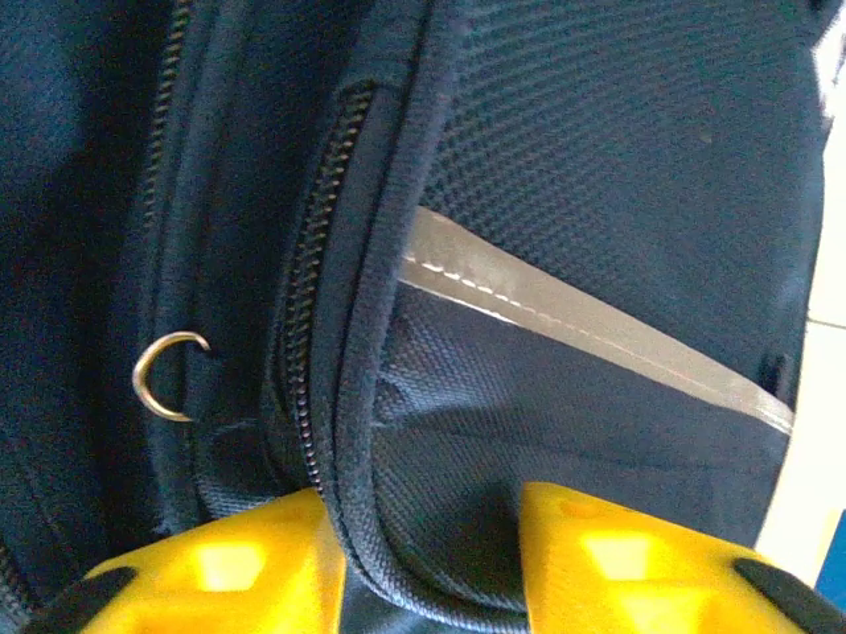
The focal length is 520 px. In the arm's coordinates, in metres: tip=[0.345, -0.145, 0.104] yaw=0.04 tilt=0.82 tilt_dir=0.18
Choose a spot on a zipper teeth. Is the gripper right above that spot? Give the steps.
Zipper teeth: pixel (307, 263)
Going straight down, the gripper lands at: (432, 509)
Offset right in the picture ~ -0.013 m
Offset up in the picture ~ 0.047 m
Picture right, in the arm's axes = (cos(yaw), sin(yaw)) = (cos(0.04), sin(0.04)) = (0.999, 0.040)
Picture up, in the arm's axes = (-sin(yaw), cos(yaw)) = (-0.040, 0.999)
Move = offset right * picture right + offset up * picture up = -0.013 * (0.999, 0.040) + 0.047 * (-0.040, 0.999) = (-0.015, 0.046) m
Goal = tip + move = (0.345, -0.145) + (-0.015, 0.046) = (0.330, -0.099) m
Length of the move = sqrt((-0.015)**2 + 0.046**2) = 0.048 m
Lined up (within 0.02 m)? 0.048 >= 0.02, so no
